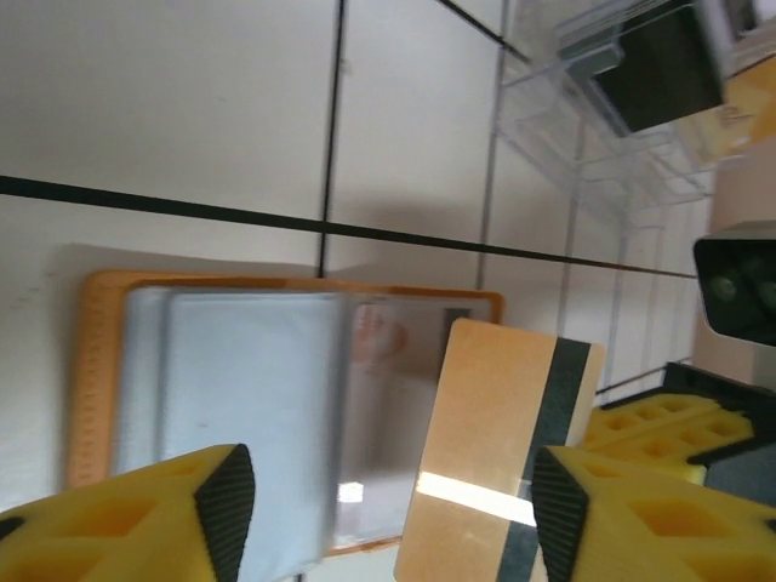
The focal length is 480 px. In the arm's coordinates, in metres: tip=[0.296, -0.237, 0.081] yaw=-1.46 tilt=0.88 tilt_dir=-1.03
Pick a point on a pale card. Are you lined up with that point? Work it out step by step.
Pale card: at (244, 401)
Spot straight below the gripper: (231, 395)
Error right in the picture ≈ 0.004 m
Error up in the picture ≈ -0.003 m
Picture right, in the arm's axes = (cos(yaw), sin(yaw)) = (cos(-1.46), sin(-1.46)) = (0.111, -0.994)
Picture up, in the arm's axes = (-sin(yaw), cos(yaw)) = (0.994, 0.111)
Move = error right × picture right + error up × picture up = 0.004 × (0.111, -0.994) + (-0.003) × (0.994, 0.111) = (-0.003, -0.004) m
Goal = tip + move = (0.296, -0.237) + (-0.003, -0.004) = (0.293, -0.241) m
Distance to move = √((-0.003)² + (-0.004)²) = 0.005 m
Lined up (within 0.02 m)? 0.005 < 0.02, so yes
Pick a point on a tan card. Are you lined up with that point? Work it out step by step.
Tan card: at (497, 461)
Spot straight below the gripper: (231, 395)
Error right in the picture ≈ 0.064 m
Error up in the picture ≈ -0.027 m
Picture right, in the arm's axes = (cos(yaw), sin(yaw)) = (cos(-1.46), sin(-1.46)) = (0.111, -0.994)
Picture up, in the arm's axes = (-sin(yaw), cos(yaw)) = (0.994, 0.111)
Move = error right × picture right + error up × picture up = 0.064 × (0.111, -0.994) + (-0.027) × (0.994, 0.111) = (-0.020, -0.067) m
Goal = tip + move = (0.296, -0.237) + (-0.020, -0.067) = (0.276, -0.304) m
Distance to move = √((-0.020)² + (-0.067)²) = 0.070 m
Lined up (within 0.02 m)? 0.070 ≥ 0.02, so no
